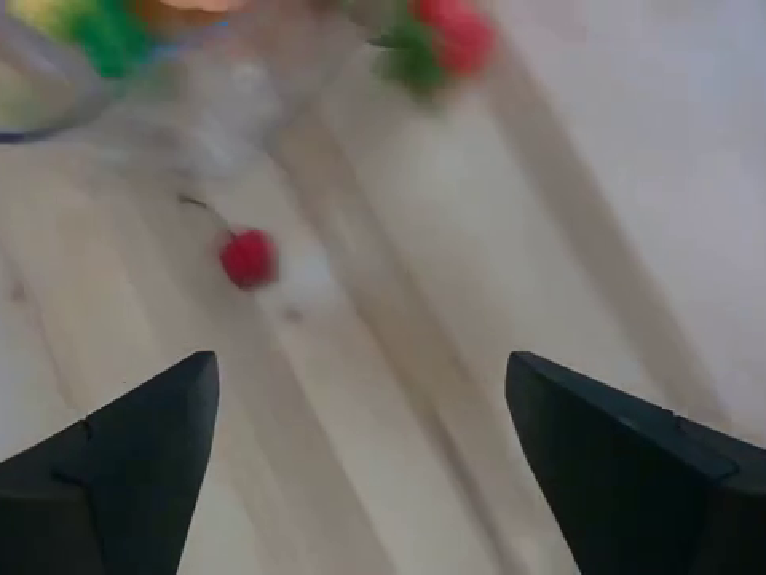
(1) Is the red berry at pixel column 246, row 257 leftwards compared to the claw? Answer yes or no.
Solution: yes
(2) If we only count the gripper's forward direction, how far is the red berry at pixel column 246, row 257 from the fingertips, in m? Answer in a sentence.
Solution: It's 0.088 m.
